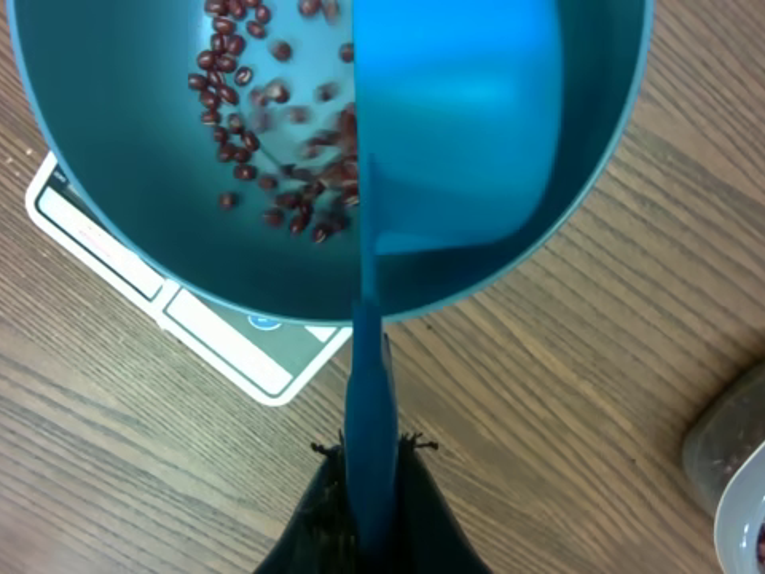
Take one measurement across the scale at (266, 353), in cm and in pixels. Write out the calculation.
Actual size ~ 15.2 cm
Edges: (26, 202), (316, 372)
Size in the image = sqrt((316 - 26)**2 + (372 - 202)**2) = 336 px
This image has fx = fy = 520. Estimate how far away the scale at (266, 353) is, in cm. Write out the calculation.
Depth = focal length * actual size / size in the image = 520 * 15.2 / 336 = 23.5 cm
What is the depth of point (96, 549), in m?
0.282
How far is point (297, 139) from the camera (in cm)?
20.3
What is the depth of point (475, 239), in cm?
16.6
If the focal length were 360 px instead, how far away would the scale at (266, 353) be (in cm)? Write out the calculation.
Depth = focal length * actual size / size in the image = 360 * 15.2 / 336 = 16.3 cm
